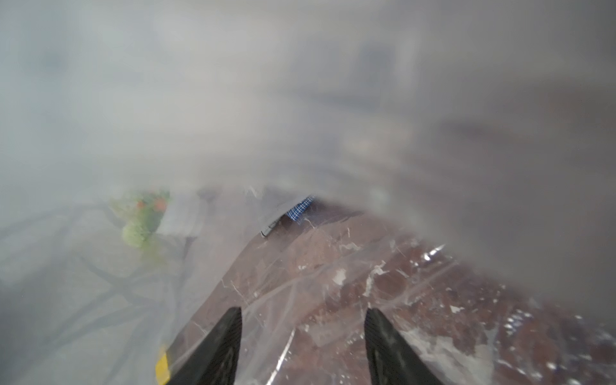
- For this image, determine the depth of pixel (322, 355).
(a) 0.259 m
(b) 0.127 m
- a
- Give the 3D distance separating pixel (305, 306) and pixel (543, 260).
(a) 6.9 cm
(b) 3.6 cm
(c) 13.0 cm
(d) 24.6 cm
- d
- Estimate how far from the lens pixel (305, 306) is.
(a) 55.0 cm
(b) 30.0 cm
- b
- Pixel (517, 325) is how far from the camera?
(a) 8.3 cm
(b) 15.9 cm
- b
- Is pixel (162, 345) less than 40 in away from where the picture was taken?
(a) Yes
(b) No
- a
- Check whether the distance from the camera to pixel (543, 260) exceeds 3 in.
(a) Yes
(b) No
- a
